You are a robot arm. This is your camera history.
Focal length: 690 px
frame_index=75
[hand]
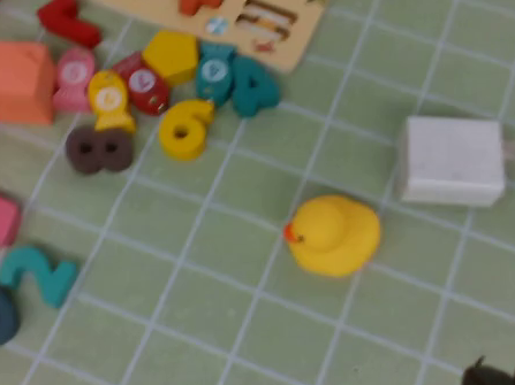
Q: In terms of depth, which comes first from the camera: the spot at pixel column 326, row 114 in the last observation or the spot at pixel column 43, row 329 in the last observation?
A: the spot at pixel column 43, row 329 in the last observation
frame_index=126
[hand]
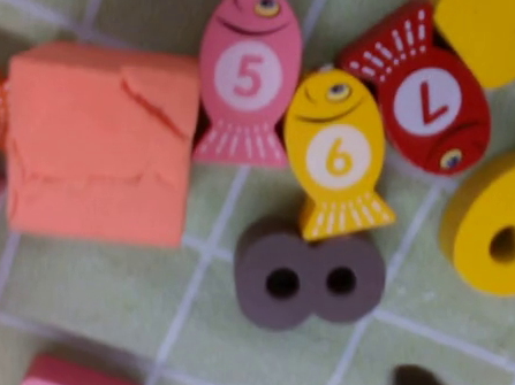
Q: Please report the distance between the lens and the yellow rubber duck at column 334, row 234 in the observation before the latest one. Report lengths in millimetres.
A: about 386 mm
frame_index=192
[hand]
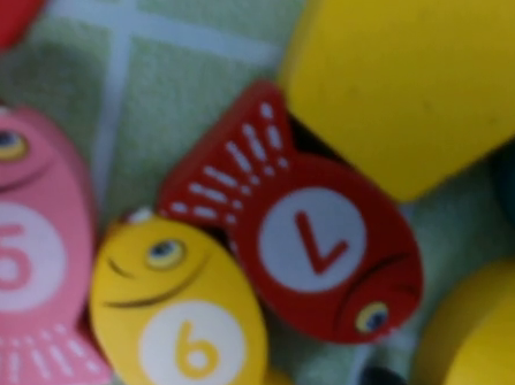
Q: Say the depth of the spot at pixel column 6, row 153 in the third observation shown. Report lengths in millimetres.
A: about 89 mm
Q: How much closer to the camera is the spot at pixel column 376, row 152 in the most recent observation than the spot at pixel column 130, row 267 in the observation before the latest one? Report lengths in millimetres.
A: 87 mm
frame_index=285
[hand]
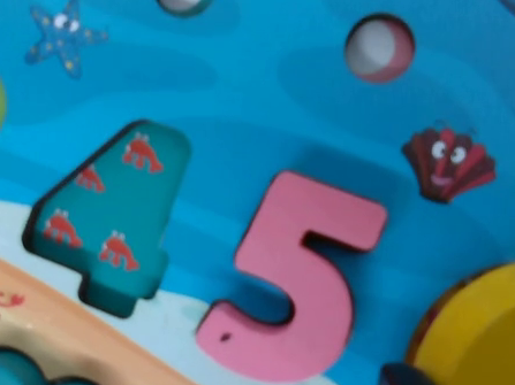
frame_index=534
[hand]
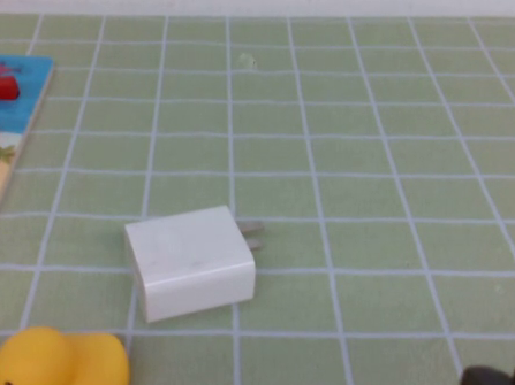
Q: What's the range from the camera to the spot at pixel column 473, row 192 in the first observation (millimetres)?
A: about 419 mm
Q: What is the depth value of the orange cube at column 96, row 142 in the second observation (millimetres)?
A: about 141 mm
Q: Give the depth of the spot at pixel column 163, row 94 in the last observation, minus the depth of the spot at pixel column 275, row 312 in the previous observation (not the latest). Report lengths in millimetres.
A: 375 mm
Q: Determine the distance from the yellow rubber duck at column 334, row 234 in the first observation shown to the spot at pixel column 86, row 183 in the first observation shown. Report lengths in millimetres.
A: about 156 mm
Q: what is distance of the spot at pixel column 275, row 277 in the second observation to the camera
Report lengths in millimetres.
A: about 184 mm
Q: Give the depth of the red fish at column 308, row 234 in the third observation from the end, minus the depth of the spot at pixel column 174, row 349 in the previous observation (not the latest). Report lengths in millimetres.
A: -35 mm
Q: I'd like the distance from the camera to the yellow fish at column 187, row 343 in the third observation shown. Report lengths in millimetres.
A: about 100 mm
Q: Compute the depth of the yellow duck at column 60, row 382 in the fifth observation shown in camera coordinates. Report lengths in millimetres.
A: about 268 mm
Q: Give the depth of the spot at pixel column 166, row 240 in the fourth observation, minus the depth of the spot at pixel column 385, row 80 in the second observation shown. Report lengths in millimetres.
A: -29 mm
